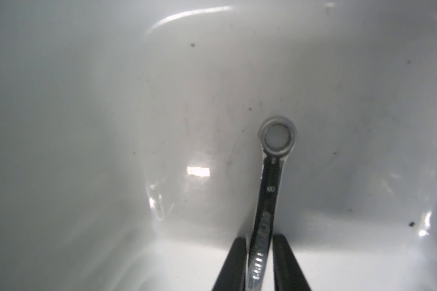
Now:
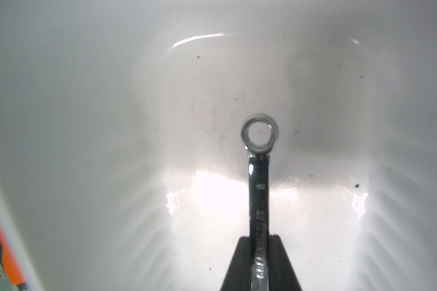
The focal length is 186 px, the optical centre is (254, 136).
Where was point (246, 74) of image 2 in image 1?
[265, 71]
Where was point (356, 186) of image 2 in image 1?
[411, 225]
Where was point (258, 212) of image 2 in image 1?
moved
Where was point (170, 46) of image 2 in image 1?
[147, 27]
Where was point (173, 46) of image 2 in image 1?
[153, 27]
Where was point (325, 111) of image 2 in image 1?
[379, 125]
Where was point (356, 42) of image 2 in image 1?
out of view
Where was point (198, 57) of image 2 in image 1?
[192, 44]
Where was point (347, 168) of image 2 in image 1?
[402, 202]
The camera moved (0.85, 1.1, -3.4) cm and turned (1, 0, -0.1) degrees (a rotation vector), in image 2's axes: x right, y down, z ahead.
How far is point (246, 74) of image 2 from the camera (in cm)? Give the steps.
Same point in image 1: (265, 71)
Lens distortion: small, but non-square pixels can throw off triangulation
Depth by eye ≈ 10.1 cm
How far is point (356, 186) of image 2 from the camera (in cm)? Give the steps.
Same point in image 1: (411, 225)
Lens distortion: small, but non-square pixels can throw off triangulation
Depth by eye ≈ 12.2 cm
